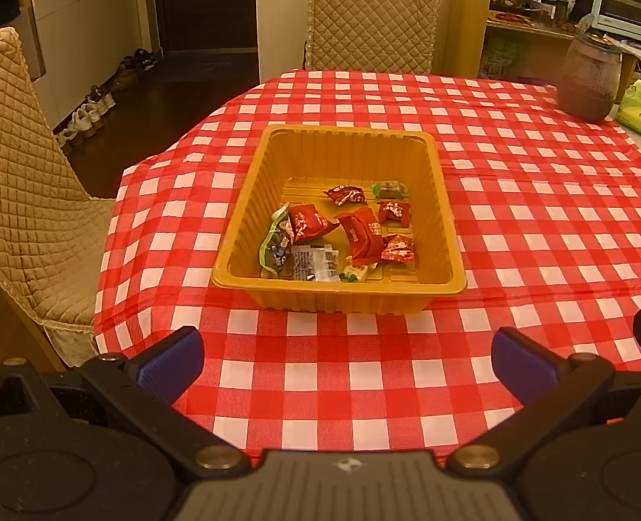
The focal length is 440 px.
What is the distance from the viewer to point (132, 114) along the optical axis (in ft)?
7.718

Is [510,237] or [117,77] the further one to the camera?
[117,77]

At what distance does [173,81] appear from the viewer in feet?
8.879

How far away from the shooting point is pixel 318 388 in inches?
14.26

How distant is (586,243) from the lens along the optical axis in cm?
48.6

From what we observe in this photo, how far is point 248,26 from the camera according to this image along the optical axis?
2904 millimetres

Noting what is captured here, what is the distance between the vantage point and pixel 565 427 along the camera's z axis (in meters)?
0.069

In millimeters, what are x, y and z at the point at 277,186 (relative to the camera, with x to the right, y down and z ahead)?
(-53, -91, 534)

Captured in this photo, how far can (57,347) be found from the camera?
2.855 feet

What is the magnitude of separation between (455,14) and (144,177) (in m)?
1.324

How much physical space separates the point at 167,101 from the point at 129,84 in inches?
17.79

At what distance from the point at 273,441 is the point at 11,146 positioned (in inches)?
34.63

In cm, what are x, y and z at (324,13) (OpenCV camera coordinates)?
(0.4, -78.3, 125.3)

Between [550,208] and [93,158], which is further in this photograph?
[93,158]

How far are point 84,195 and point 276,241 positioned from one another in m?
0.874

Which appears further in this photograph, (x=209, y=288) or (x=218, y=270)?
(x=209, y=288)

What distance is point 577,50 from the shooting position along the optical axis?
674 mm

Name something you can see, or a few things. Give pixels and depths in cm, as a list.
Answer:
- orange tray (242, 228): 41.7 cm
